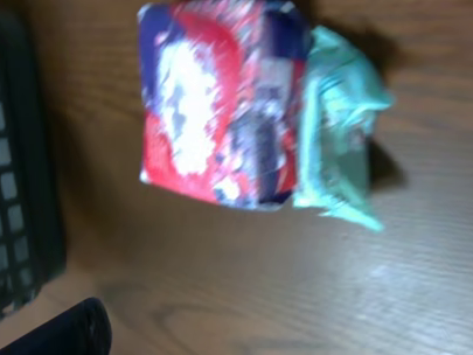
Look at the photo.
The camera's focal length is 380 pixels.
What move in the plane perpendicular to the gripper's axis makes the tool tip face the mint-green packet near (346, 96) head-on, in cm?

3.3 cm right / 2.6 cm up.

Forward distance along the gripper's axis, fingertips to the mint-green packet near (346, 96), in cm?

About 14.8 cm.

